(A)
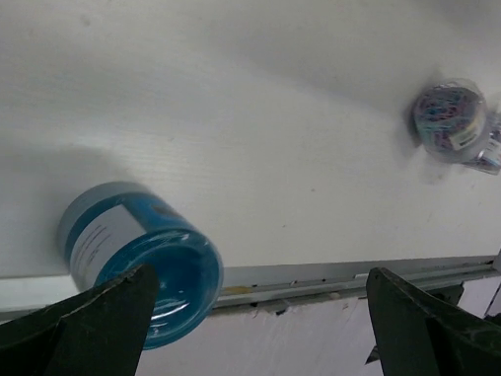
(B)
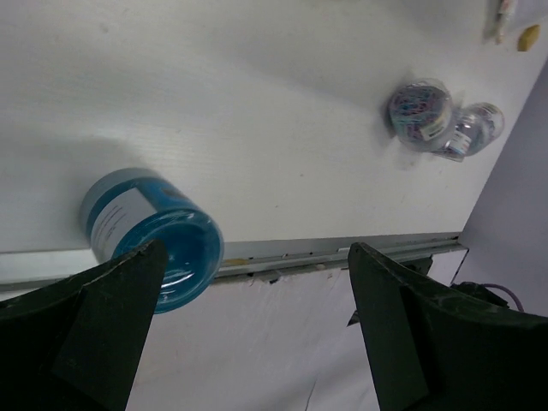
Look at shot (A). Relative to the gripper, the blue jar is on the left.
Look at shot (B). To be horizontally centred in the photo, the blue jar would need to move right.
